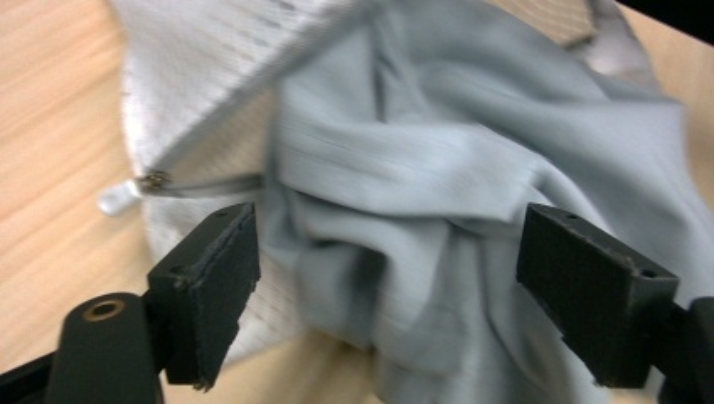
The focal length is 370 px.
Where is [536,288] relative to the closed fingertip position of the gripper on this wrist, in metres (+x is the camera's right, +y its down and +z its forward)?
(0.032, 0.013, -0.029)

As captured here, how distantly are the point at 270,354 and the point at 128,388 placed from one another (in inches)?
4.07

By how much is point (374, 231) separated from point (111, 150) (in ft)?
0.48

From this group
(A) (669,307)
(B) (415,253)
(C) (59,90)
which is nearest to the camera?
(A) (669,307)

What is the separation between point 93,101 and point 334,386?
181mm

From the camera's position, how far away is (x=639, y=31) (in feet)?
0.94

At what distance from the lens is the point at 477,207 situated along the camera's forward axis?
0.09 metres

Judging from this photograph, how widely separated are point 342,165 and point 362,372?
90mm

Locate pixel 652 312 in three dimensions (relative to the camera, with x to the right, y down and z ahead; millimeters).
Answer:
(51, 19, 62)

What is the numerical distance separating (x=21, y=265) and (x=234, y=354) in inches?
3.65

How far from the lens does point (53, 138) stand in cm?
17.2

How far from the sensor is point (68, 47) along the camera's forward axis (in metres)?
0.20

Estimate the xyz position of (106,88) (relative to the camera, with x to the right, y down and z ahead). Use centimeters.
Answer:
(-13.1, -6.0, 19.0)

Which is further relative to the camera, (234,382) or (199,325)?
(234,382)

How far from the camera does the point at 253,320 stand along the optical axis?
0.15 meters

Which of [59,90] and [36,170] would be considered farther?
[59,90]

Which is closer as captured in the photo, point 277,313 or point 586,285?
point 586,285

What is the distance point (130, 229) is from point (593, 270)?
0.17 metres

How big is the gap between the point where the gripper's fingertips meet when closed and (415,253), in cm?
2.0

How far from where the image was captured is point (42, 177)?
162 millimetres

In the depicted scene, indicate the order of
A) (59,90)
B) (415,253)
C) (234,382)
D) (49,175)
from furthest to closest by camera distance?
1. (59,90)
2. (49,175)
3. (234,382)
4. (415,253)

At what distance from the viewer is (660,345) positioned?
0.06 metres

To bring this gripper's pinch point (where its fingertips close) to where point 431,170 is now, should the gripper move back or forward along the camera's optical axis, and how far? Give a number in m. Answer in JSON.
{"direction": "back", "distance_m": 0.020}

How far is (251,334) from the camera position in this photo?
0.470 ft

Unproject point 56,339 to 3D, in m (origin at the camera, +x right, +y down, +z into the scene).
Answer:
(-0.111, 0.050, 0.133)

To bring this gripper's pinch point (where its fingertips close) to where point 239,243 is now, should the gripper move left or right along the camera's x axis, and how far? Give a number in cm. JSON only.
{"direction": "left", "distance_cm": 3.6}

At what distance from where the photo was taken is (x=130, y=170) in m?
0.17
